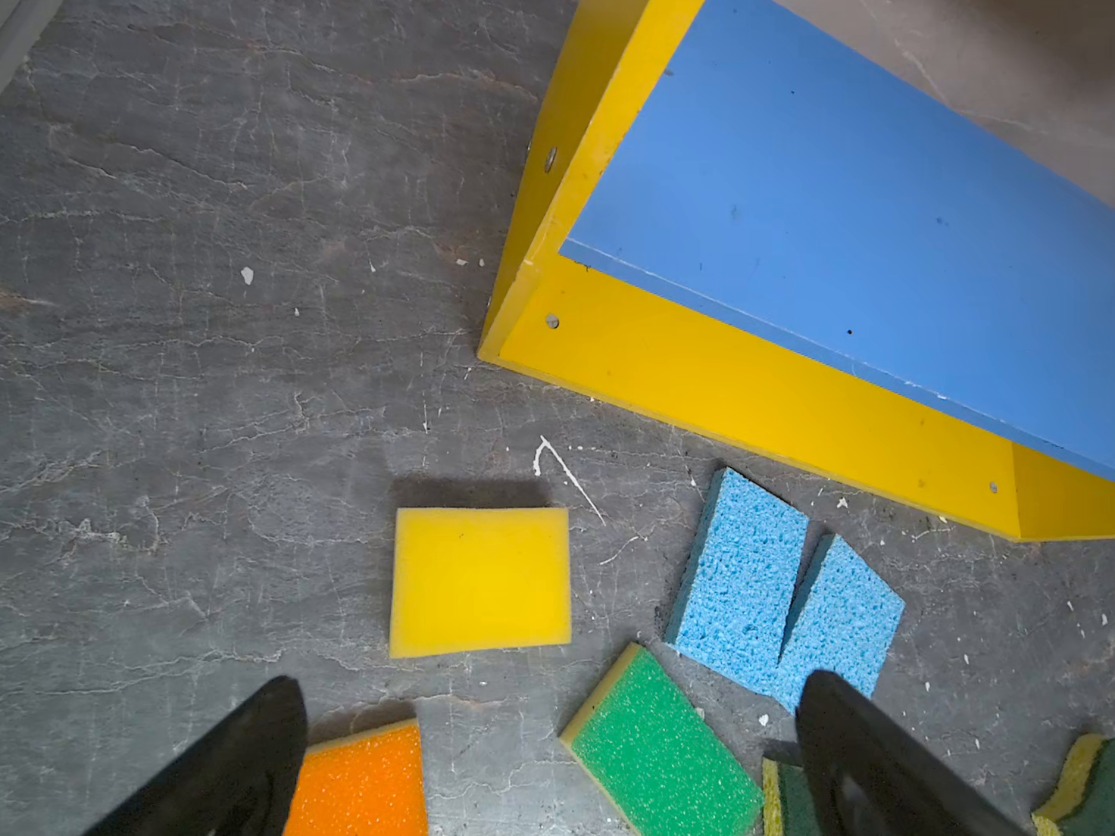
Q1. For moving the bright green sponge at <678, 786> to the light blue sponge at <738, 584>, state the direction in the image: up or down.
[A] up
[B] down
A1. [A] up

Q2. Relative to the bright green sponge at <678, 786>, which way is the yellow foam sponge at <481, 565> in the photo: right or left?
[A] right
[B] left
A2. [B] left

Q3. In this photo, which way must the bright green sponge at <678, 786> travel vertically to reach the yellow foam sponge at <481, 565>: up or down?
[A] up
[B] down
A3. [A] up

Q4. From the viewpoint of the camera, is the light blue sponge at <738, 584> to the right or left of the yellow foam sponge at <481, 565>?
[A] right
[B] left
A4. [A] right

